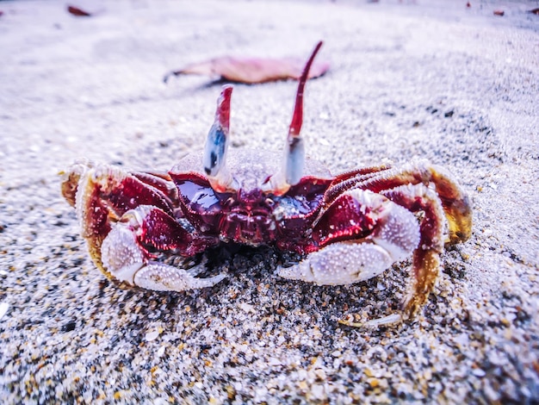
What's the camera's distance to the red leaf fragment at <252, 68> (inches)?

About 8.6 inches from the camera.

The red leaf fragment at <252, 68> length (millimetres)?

75 millimetres or so.

